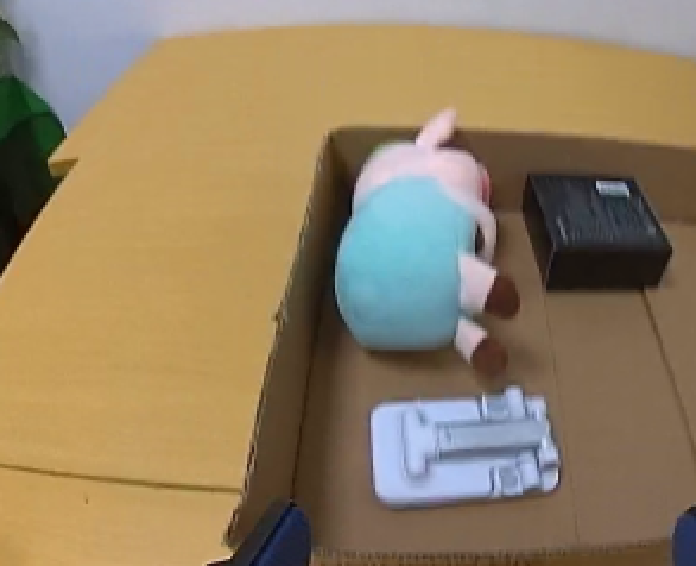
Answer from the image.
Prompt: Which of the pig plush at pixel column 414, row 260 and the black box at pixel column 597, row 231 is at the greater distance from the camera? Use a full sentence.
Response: Of the pig plush at pixel column 414, row 260 and the black box at pixel column 597, row 231, the one farther from the camera is the black box.

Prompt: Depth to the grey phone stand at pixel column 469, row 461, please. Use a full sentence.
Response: Measured from the camera, the grey phone stand at pixel column 469, row 461 is 11.7 inches away.

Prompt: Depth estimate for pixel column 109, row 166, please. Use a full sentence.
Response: Relative to the camera, pixel column 109, row 166 sits at a depth of 23.5 inches.

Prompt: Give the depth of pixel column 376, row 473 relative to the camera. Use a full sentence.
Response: The distance from the camera to pixel column 376, row 473 is 11.9 inches.

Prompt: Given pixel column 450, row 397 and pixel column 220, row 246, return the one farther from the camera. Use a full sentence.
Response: Seen from the camera, of pixel column 450, row 397 and pixel column 220, row 246 the further one is pixel column 220, row 246.

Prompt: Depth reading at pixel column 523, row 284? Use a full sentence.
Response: The estimated depth of pixel column 523, row 284 from the camera is 16.2 inches.

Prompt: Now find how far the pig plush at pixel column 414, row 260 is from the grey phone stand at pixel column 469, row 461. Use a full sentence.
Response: The vector from the grey phone stand at pixel column 469, row 461 to the pig plush at pixel column 414, row 260 has a length of 4.6 inches.

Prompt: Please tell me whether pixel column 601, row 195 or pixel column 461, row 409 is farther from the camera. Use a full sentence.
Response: Looking at pixel column 601, row 195 and pixel column 461, row 409, the one further back is pixel column 601, row 195.

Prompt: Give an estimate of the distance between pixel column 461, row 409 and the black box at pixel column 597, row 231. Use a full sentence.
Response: Pixel column 461, row 409 and the black box at pixel column 597, row 231 are 6.9 inches apart.

